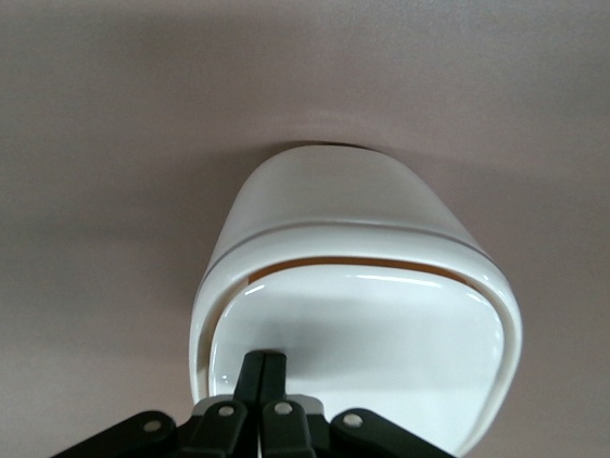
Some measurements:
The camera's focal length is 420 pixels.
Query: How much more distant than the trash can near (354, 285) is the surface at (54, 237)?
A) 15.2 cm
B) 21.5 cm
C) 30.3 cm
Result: A
